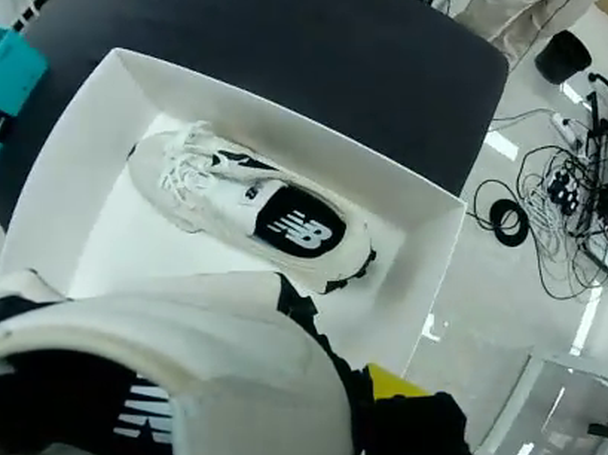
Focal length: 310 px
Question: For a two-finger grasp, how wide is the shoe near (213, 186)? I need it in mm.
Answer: 77

